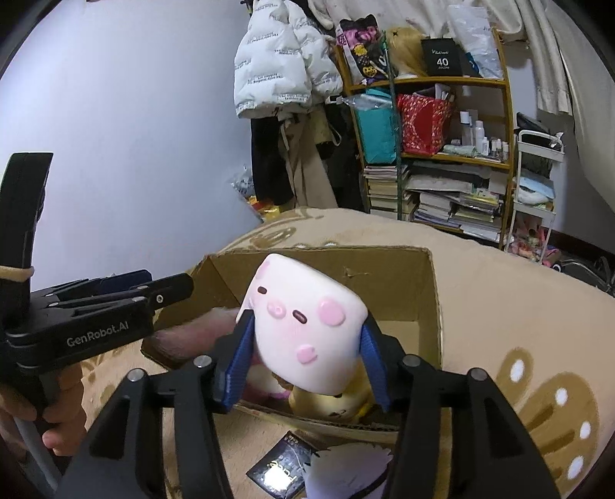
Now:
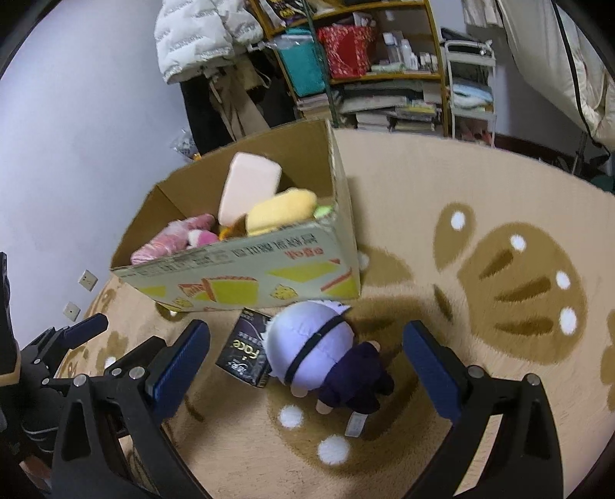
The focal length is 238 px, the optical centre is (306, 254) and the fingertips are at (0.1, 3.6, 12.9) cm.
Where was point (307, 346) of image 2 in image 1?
[352, 497]
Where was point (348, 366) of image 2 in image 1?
out of view
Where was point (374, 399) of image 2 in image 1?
out of view
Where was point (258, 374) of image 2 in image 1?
[290, 494]
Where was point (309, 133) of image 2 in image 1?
[408, 262]
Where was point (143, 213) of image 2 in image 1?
[186, 298]
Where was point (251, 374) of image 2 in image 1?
[283, 494]
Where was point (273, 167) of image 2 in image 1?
[359, 306]
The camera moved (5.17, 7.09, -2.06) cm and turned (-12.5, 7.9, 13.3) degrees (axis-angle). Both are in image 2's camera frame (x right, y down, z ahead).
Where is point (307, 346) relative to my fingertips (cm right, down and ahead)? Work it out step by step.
Same point in image 1: (352, 497)
Lens distortion: too large to triangulate
Depth by eye ≈ 15.5 cm
Right of the camera ≈ 0.0 cm
Down from the camera ≈ 6.3 cm
From the fingertips = (right, down, depth) - fingertips = (0.0, 6.3, 15.5) - (0.1, 3.6, 12.9) = (-0.1, 2.7, 2.6) cm
Between the fingers? no
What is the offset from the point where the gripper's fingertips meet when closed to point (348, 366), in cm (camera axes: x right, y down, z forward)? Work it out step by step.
Same point in image 1: out of view, so can't triangulate
Depth by eye ≈ 15.0 cm
Right of the camera ≈ 2.9 cm
Down from the camera ≈ 7.8 cm
From the fingertips = (right, down, depth) - fingertips = (2.9, 7.8, 15.0) - (0.1, 3.6, 12.9) = (2.8, 4.2, 2.1) cm
Between the fingers? no
